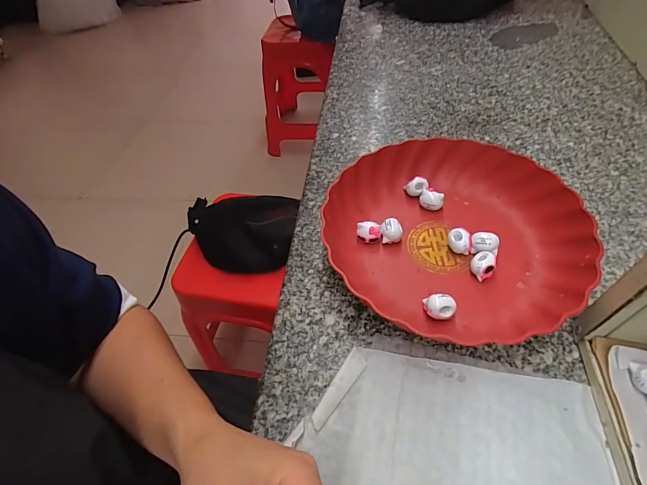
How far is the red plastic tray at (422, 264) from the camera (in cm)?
35.5
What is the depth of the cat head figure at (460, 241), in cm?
35.6
